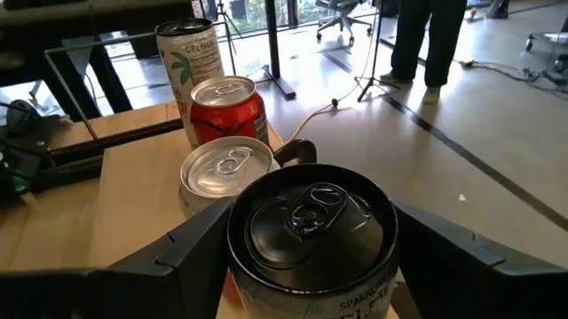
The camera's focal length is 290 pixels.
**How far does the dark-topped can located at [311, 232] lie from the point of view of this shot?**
3.4 inches

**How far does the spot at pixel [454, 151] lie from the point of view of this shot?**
65.7 inches

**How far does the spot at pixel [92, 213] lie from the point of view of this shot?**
14.4 inches

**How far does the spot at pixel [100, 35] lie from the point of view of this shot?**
25.8 inches

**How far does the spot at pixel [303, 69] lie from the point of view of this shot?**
104.6 inches

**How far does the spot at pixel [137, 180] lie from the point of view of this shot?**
13.5 inches

